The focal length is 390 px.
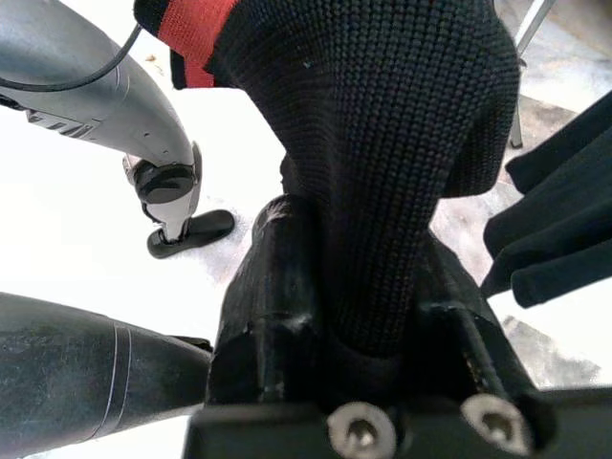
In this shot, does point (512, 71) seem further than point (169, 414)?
No

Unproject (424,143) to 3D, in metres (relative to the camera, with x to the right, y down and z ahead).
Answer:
(0.017, -0.012, 0.055)

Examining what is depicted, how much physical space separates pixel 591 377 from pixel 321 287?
96.9 centimetres

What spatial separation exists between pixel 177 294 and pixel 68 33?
580 millimetres

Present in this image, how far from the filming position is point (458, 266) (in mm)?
69

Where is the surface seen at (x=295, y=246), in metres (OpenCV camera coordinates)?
(-0.002, 0.004, 0.066)

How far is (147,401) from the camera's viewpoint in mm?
295

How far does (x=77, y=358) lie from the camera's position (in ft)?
0.80

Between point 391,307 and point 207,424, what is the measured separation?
0.03 meters

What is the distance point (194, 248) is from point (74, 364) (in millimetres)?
576

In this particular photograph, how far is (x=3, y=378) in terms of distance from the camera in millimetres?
204

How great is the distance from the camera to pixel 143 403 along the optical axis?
0.954 feet

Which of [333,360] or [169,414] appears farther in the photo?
[169,414]

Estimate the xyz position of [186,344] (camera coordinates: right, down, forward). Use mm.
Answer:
(-115, 118, 373)

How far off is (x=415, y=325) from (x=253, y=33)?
2.16 inches

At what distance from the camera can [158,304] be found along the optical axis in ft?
2.52

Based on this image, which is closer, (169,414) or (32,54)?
(32,54)

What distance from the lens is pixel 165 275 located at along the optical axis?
2.610ft

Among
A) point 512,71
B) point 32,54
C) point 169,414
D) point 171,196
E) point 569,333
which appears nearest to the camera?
point 512,71

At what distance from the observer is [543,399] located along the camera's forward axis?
2.51 inches

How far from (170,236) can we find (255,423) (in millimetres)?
725

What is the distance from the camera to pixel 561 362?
2.584 feet

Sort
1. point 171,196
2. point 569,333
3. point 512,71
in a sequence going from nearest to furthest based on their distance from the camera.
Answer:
point 512,71
point 171,196
point 569,333
